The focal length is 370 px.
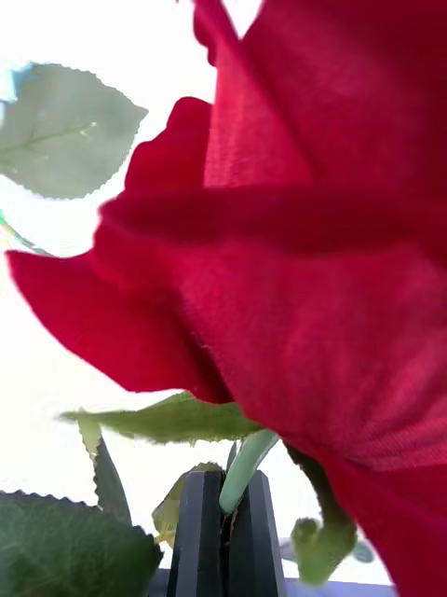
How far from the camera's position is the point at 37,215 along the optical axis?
0.291 m

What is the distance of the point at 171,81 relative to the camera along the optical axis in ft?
0.837

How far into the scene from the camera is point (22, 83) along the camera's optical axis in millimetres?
259

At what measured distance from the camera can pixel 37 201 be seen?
287 mm

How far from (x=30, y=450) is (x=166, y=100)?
356mm

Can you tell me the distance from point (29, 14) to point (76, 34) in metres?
0.033

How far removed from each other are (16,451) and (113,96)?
1.152 feet

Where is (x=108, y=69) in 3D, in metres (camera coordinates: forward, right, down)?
(0.254, -0.077, -0.161)

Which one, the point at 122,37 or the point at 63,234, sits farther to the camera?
the point at 63,234

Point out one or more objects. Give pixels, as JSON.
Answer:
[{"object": "red flower", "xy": [308, 234]}]

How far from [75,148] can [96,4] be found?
0.305ft

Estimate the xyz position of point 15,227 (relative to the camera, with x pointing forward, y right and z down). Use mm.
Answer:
(295, -165, -59)

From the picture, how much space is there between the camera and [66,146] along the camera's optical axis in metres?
0.273

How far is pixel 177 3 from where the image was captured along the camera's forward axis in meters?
0.239

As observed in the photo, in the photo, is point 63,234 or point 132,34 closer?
point 132,34

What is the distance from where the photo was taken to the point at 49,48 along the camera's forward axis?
9.88 inches

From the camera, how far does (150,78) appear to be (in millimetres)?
255
